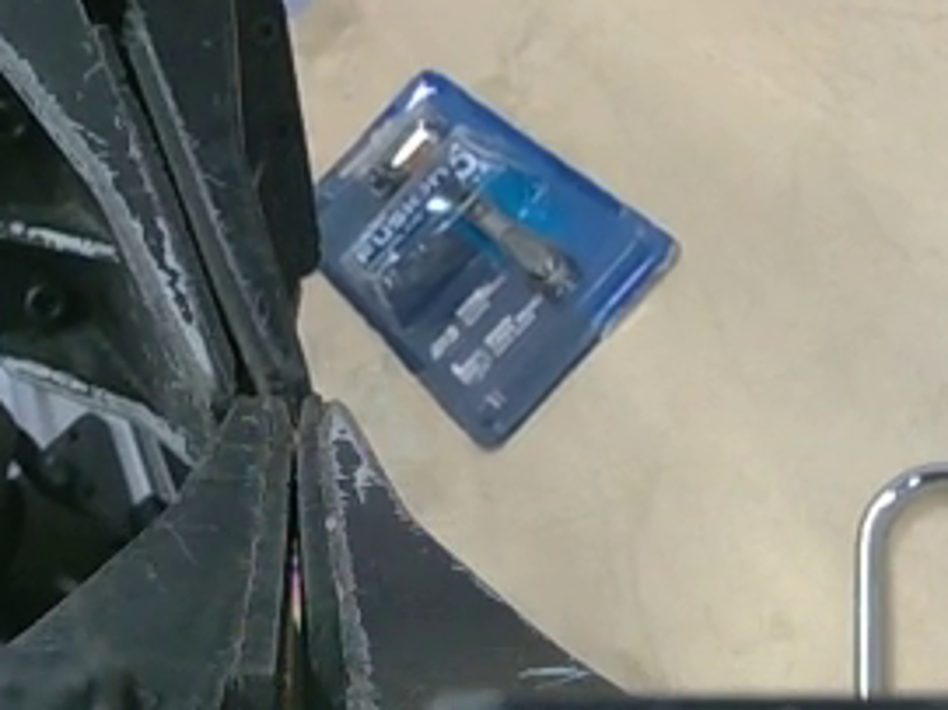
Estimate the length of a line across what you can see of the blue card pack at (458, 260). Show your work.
Actual span ≈ 9.9 cm
Edges: (386, 336), (555, 159)
Apparent span = √((555 - 386)² + (336 - 159)²) = 245 px
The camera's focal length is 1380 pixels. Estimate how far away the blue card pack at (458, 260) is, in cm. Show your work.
Depth = focal length · actual span / apparent span = 1380 · 9.9 / 245 = 55.8 cm
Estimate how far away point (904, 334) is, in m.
0.420
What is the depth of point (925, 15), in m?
0.479
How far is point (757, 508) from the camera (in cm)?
42.1
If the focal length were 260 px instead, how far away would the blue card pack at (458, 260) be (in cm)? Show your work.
Depth = focal length · actual span / apparent span = 260 · 9.9 / 245 = 10.5 cm
